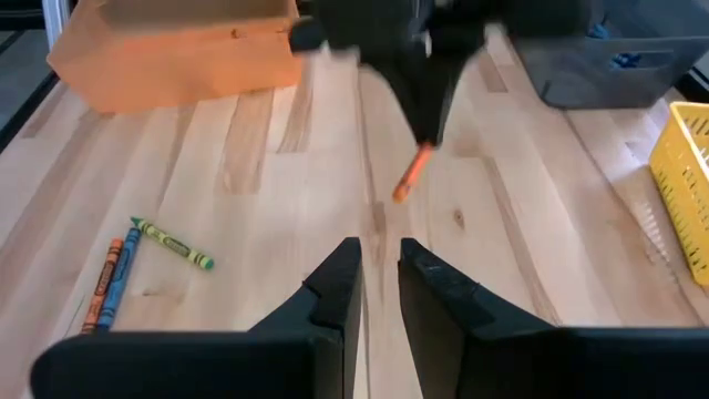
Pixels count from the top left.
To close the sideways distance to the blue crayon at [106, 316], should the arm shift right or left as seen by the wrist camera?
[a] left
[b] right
a

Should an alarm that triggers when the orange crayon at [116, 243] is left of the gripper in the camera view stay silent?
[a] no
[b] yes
a

